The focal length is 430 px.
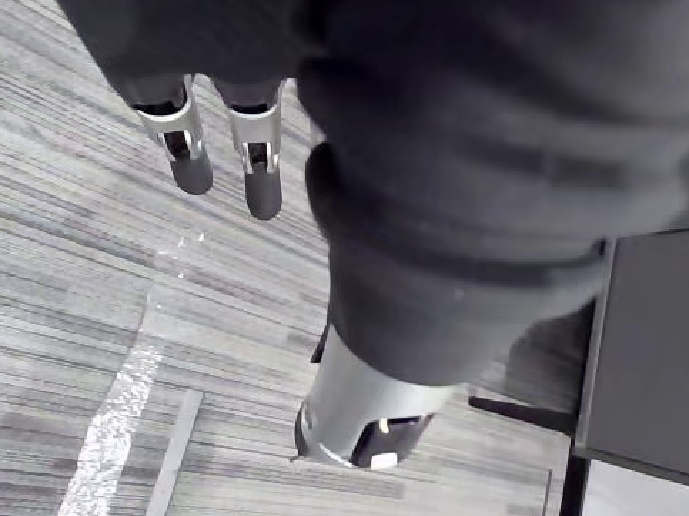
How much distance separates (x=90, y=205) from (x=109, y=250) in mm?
60

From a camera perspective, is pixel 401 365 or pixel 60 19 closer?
pixel 401 365

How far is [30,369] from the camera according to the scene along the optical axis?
1.629 feet

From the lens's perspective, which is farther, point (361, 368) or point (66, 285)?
point (66, 285)

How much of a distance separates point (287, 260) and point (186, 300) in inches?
6.87

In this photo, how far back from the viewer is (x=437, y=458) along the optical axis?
871 mm

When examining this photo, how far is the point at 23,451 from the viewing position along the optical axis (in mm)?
488

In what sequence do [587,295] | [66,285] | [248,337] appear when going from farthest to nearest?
[248,337] → [66,285] → [587,295]

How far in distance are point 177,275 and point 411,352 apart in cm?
58.0

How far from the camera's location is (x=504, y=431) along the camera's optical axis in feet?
3.265

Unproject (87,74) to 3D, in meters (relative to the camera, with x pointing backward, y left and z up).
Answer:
(-0.537, 0.329, 0.234)

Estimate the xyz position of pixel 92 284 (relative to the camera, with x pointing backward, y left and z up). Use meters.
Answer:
(-0.534, 0.326, -0.034)

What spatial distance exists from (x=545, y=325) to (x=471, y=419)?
323 millimetres

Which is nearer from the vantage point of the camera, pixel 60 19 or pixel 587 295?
pixel 587 295

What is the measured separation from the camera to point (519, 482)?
102.5 cm

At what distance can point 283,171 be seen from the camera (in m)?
0.705

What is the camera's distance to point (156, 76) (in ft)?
0.325

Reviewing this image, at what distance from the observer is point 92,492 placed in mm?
526

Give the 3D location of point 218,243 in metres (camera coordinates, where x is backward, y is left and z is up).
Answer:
(-0.633, 0.189, 0.022)

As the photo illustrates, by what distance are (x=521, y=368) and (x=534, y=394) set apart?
0.269ft

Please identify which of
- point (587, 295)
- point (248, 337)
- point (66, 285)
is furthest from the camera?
point (248, 337)

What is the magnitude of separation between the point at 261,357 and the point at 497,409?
1.669 feet

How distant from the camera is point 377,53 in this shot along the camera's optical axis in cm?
5.1
